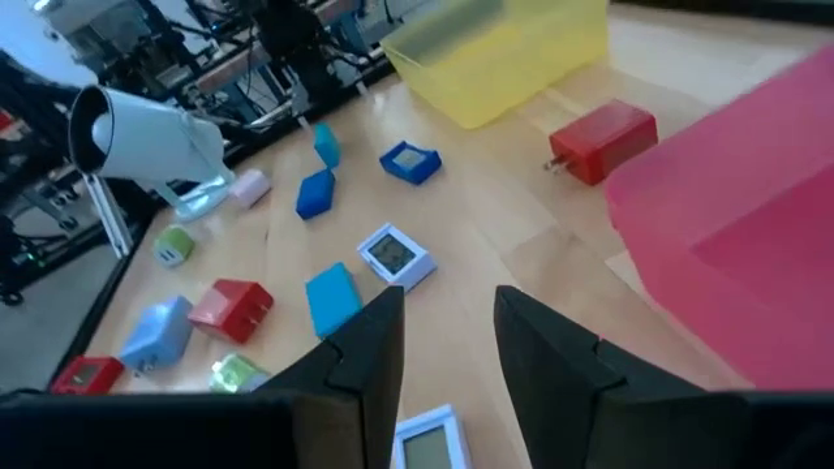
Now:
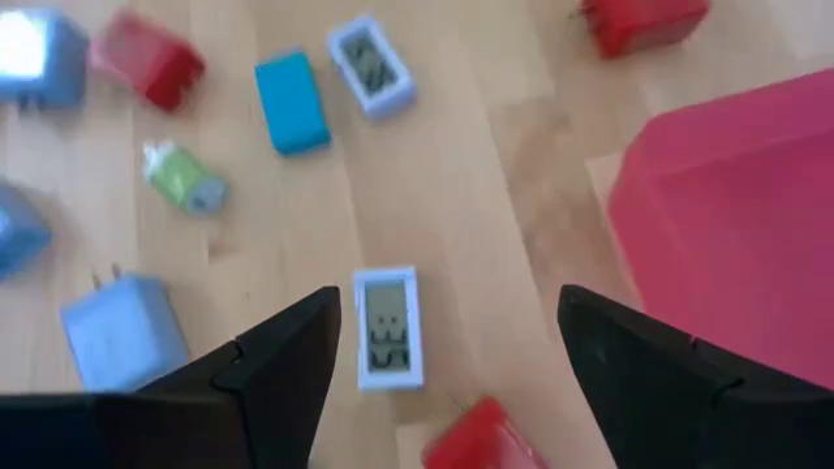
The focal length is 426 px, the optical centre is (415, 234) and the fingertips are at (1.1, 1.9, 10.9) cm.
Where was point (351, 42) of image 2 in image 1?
[377, 244]
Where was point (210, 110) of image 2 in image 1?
[275, 335]
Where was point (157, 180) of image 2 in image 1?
[216, 385]
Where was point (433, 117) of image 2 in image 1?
[454, 276]
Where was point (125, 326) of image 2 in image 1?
out of view
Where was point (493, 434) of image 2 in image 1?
out of view
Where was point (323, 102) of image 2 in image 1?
[359, 294]
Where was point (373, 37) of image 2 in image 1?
[393, 235]
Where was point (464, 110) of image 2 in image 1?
[480, 262]
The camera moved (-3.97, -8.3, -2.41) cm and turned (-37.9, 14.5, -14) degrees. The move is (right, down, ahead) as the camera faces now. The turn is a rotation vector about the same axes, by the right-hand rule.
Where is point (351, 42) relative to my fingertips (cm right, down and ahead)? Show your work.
Match in image 1: (377, 244)
Lens distortion: small
Corrected for the turn = (377, 244) rotated by (37.9, -14.5, 14) degrees = (276, -123)
Disparity in y = -123 - 42 = -165 px
Pixels from centre = -123 - 234 = -357 px
Depth = (focal length * move down - pixels from centre * move ahead) / disparity = (426 * (-8.3) - (-357) * (-2.41)) / (-165) = (-3535.8 - 860.37) / (-165) = -4396.17 / (-165) = 26.6 cm
Right of the camera = (x - centre x) * depth / focal length = (351 - 415) * 26.6 / 426 = -4.0 cm
Down from the camera = (y - centre y) * depth / focal length = (42 - 234) * 26.6 / 426 = -12.0 cm
From the fingertips = (right, down, depth) - fingertips = (-4.0, -12.0, 26.6) - (1.1, 1.9, 10.9) = (-5.1, -13.9, 15.7) cm
Between the fingers? no
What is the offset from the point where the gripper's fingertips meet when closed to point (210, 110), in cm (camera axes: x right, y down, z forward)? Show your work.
Match in image 1: (275, 335)
Lens distortion: small
Corrected for the turn = (275, 335) rotated by (37.9, -14.5, 14) degrees = (129, -32)
Disparity in y = -32 - 110 = -142 px
Pixels from centre = -32 - 234 = -266 px
Depth = (focal length * move down - pixels from centre * move ahead) / disparity = (426 * (-8.3) - (-266) * (-2.41)) / (-142) = (-3535.8 - 641.06) / (-142) = -4176.86 / (-142) = 29.4 cm
Right of the camera ≈ -14.3 cm
Down from the camera ≈ -8.6 cm
From the fingertips = (right, down, depth) - fingertips = (-14.3, -8.6, 29.4) - (1.1, 1.9, 10.9) = (-15.4, -10.5, 18.5) cm
Between the fingers? no
